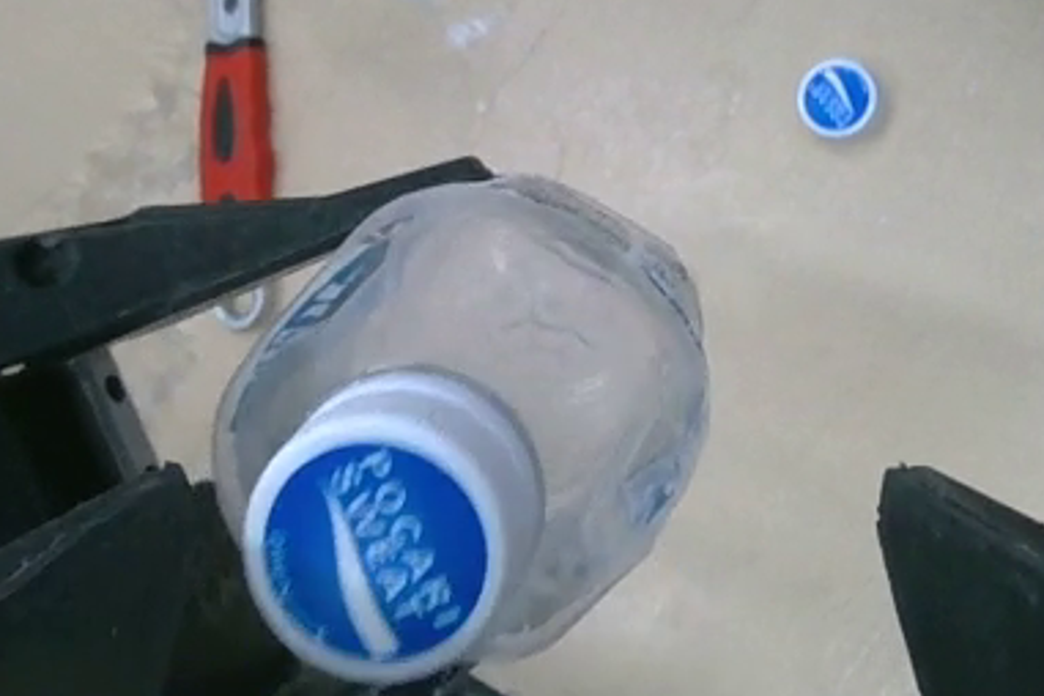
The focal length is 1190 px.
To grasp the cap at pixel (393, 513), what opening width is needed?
0.028 m.

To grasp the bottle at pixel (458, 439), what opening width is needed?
0.060 m.

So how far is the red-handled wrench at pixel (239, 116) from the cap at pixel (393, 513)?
0.448 m.

